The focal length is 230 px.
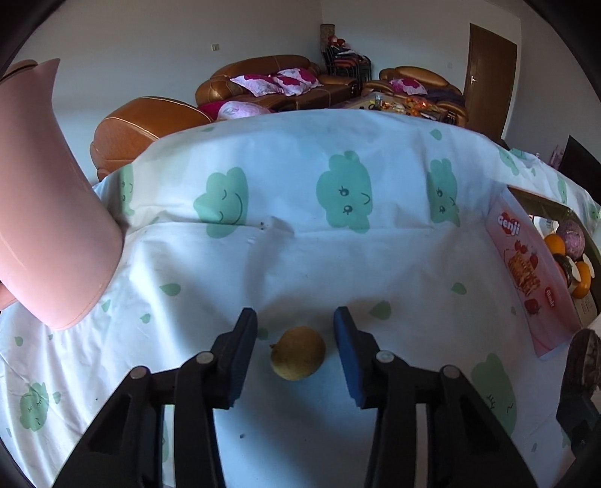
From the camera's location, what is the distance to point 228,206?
0.170 metres

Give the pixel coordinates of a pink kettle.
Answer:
(49,225)

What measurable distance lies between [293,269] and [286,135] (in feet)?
0.343

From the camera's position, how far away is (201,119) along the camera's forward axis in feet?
2.655

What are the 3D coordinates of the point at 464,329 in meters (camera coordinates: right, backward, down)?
(0.107, -0.110, 0.046)

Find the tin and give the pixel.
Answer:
[526, 270]

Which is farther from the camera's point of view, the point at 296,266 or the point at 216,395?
the point at 296,266

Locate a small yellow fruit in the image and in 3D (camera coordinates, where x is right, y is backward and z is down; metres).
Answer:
(298, 353), at (0.002, -0.095, 0.043)

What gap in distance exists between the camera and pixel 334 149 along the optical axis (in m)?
0.163

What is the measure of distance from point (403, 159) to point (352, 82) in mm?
3473

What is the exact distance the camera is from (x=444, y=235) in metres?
0.155

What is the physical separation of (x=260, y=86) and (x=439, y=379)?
232.9 cm

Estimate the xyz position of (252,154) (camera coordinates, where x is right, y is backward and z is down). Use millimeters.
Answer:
(-32, -166, -80)

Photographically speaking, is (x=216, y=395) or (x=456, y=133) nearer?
(x=216, y=395)

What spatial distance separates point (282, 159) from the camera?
0.166m

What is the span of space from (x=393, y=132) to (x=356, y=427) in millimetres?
212

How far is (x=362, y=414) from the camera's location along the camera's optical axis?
0.296 ft

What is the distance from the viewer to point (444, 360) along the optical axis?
10.1cm

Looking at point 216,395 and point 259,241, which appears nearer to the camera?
point 216,395

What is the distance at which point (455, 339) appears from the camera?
0.108m
